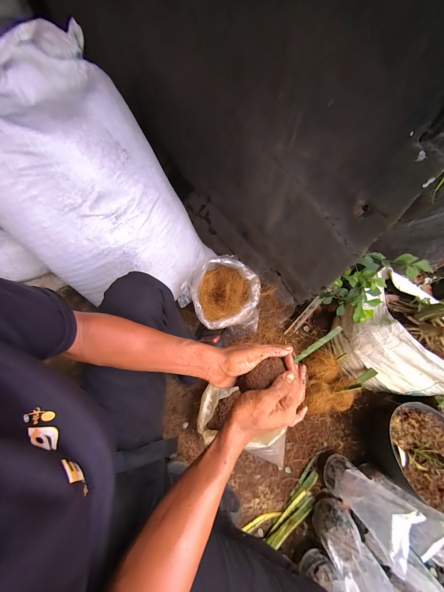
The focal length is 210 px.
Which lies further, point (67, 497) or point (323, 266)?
point (323, 266)

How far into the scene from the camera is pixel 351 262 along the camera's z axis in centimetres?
49.4

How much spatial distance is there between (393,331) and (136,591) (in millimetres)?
681

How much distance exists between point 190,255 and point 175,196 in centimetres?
18.3

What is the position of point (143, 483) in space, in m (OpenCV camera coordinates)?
(-0.133, 0.317, 0.357)

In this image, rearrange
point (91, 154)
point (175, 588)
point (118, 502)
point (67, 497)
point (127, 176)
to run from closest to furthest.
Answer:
point (67, 497), point (175, 588), point (118, 502), point (91, 154), point (127, 176)

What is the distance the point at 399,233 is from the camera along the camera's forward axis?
2.165 feet

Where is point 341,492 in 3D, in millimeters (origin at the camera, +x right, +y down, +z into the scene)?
(299, 491, 529)

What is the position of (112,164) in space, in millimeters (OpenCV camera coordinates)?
(-250, -299, 482)

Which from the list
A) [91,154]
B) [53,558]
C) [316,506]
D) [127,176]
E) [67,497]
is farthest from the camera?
[316,506]

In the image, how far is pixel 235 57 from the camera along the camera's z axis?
1.605ft

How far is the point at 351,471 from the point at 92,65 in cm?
116.1

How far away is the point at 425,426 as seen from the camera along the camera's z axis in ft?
1.986

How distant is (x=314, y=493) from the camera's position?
23.44 inches

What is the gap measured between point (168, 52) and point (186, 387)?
949 millimetres

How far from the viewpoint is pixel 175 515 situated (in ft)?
0.827

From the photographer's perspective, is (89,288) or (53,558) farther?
(89,288)

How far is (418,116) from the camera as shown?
0.993 feet

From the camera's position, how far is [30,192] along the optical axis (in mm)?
434

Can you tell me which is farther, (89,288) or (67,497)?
(89,288)

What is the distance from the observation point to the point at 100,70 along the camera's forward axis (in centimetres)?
48.4

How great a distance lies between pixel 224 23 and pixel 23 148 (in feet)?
1.410

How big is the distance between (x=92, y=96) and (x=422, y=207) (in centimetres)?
78.9
